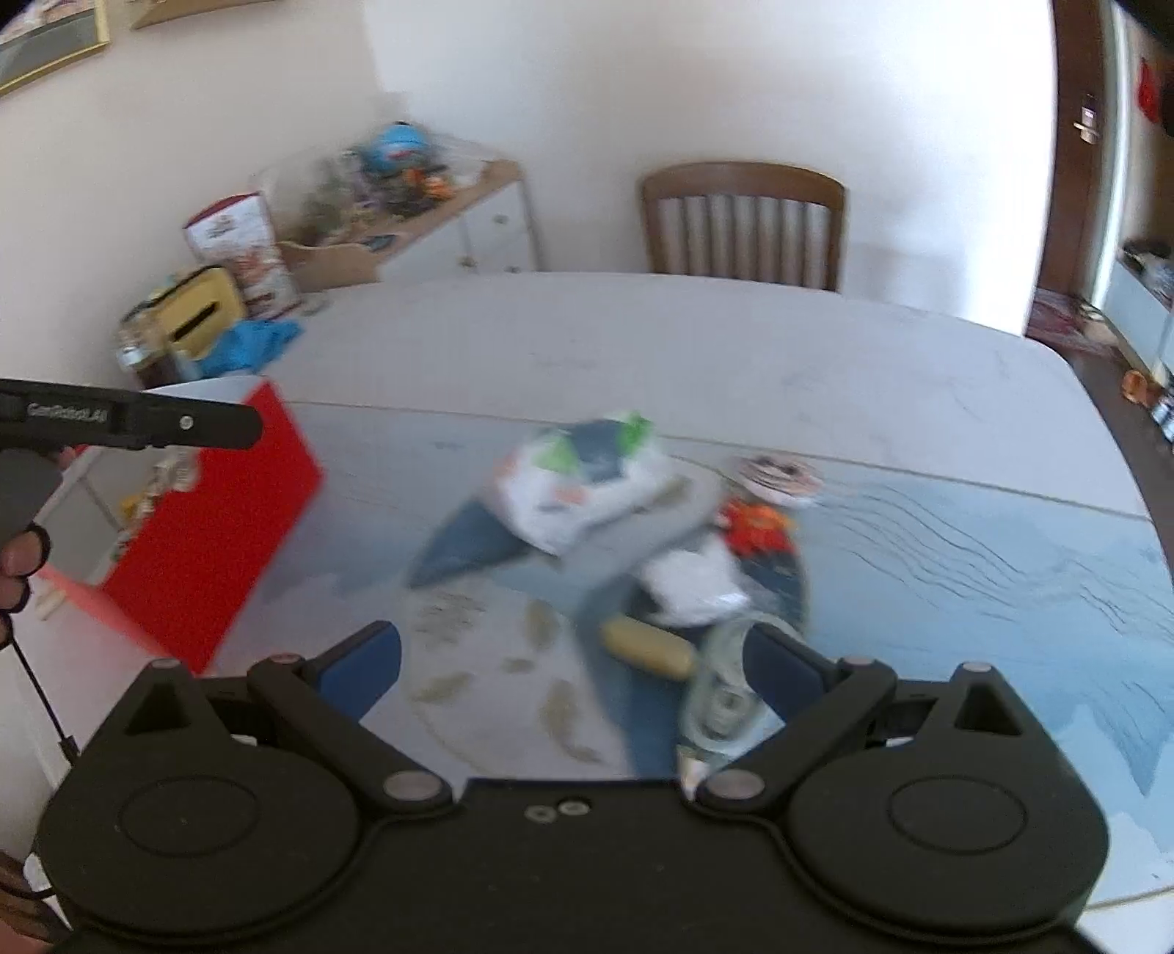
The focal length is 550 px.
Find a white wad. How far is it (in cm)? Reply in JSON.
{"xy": [690, 580], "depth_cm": 28.9}
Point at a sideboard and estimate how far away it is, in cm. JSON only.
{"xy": [414, 227], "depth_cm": 93.9}
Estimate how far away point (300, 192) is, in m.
0.885
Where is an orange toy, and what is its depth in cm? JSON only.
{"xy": [756, 525], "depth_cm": 31.3}
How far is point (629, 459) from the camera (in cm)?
35.7
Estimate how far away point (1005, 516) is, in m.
0.295
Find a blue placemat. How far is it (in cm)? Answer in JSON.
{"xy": [954, 558], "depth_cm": 28.3}
